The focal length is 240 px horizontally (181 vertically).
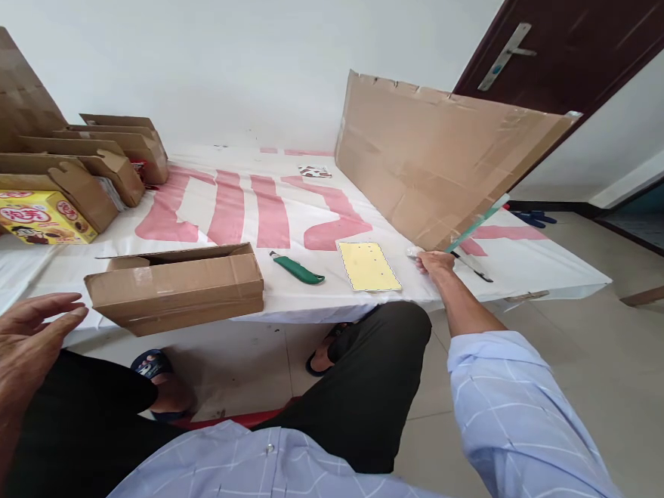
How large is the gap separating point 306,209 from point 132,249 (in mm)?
480

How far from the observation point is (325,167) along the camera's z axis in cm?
106.3

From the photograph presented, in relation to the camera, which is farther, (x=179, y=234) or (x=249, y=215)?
(x=249, y=215)

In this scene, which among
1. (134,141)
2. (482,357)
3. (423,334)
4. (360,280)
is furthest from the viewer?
(134,141)

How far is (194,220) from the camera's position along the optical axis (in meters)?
0.630

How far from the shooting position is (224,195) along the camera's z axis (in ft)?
2.481

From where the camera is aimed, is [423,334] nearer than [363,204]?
Yes

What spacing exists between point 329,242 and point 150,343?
797mm

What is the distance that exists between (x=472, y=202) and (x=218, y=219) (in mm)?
636

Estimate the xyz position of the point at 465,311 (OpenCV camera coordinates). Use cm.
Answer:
(21.5, 13.5, 41.0)

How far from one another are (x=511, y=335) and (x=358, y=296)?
256mm

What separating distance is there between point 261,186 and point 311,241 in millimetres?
389

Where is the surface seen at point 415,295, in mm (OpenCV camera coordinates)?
(186, 139, 556)

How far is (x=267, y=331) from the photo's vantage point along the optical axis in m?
0.890

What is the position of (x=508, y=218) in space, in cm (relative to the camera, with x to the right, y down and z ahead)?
(65.8, -15.1, 96.3)

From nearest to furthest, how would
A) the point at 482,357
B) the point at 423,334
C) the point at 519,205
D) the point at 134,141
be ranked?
the point at 482,357
the point at 423,334
the point at 134,141
the point at 519,205

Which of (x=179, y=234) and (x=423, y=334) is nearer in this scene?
(x=423, y=334)

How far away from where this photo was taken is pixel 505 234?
857 mm

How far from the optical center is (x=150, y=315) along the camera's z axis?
0.332 m

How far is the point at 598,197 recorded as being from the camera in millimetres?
2139

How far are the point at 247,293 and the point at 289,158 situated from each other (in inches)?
39.53

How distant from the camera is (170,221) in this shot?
2.015 ft

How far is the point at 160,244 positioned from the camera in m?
0.536
